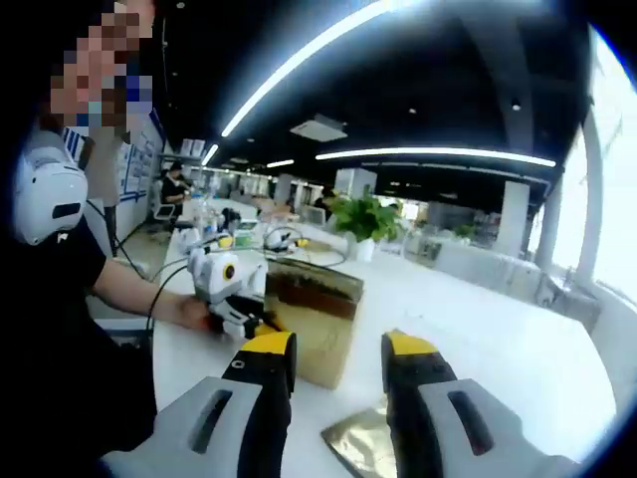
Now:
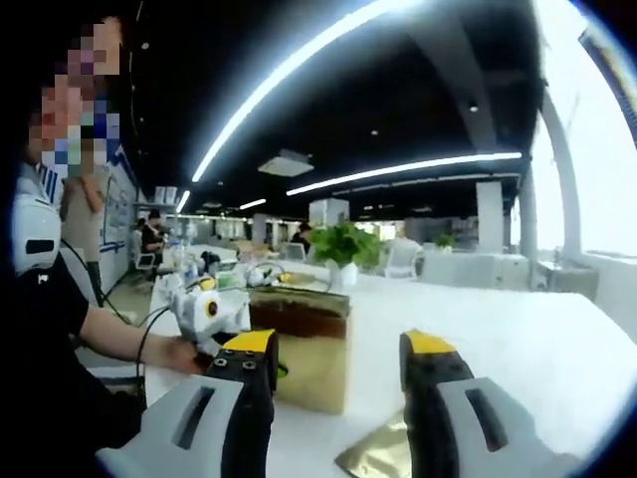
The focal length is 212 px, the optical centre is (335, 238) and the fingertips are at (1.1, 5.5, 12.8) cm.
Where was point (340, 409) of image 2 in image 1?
[335, 386]
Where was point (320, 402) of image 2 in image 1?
[318, 376]
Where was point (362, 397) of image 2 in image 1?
[357, 376]
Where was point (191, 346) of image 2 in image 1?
[203, 305]
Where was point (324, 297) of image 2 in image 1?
[340, 278]
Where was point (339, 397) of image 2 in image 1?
[337, 375]
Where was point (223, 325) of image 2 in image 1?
[237, 288]
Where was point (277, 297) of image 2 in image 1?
[294, 271]
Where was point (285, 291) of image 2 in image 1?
[303, 266]
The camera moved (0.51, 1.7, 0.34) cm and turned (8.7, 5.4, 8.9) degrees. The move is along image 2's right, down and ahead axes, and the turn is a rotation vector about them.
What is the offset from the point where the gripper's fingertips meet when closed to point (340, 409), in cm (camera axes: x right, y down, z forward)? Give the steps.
Match in image 1: (335, 386)
Lens distortion: too large to triangulate
Depth ≈ 20.8 cm
Right of the camera ≈ 0.7 cm
Down from the camera ≈ 22.3 cm
From the fingertips = (right, down, depth) - fingertips = (0.7, 22.3, 20.8) - (1.1, 5.5, 12.8) = (-0.4, 16.8, 8.0) cm
Is that point where the fingertips would close? no
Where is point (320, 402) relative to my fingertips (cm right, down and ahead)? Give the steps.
Match in image 1: (318, 376)
Lens distortion: too large to triangulate
Depth ≈ 21.3 cm
Right of the camera ≈ -1.9 cm
Down from the camera ≈ 21.3 cm
From the fingertips = (right, down, depth) - fingertips = (-1.9, 21.3, 21.3) - (1.1, 5.5, 12.8) = (-3.0, 15.8, 8.5) cm
Is that point where the fingertips would close? no
